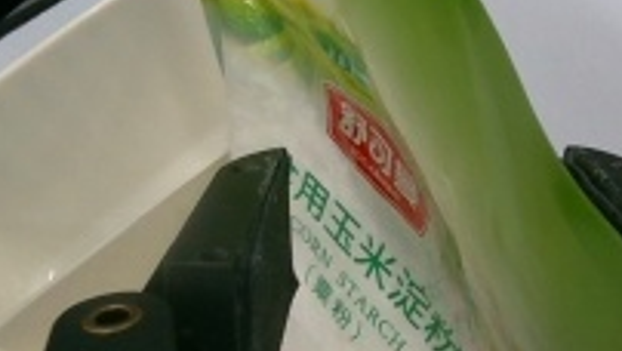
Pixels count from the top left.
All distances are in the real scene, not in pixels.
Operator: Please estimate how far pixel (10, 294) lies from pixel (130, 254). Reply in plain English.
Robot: The segment joining pixel (10, 294) and pixel (130, 254) has a length of 7.3 centimeters.
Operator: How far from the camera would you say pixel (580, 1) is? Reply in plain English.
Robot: The camera sees pixel (580, 1) at a depth of 31.6 centimeters.
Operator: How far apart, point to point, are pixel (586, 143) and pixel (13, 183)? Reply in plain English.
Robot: The real-world distance between pixel (586, 143) and pixel (13, 183) is approximately 23.5 centimeters.
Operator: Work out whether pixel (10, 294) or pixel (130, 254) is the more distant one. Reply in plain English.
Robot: Checking pixel (10, 294) against pixel (130, 254), the farther from the camera turns out to be pixel (10, 294).
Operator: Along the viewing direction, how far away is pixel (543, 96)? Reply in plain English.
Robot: From the viewpoint of this photo, pixel (543, 96) is 29.5 centimeters away.
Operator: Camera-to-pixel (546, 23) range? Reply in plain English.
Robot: From where the picture was taken, pixel (546, 23) is about 31.5 centimeters away.
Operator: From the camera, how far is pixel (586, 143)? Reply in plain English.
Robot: Measured from the camera, pixel (586, 143) is 27.9 centimeters away.
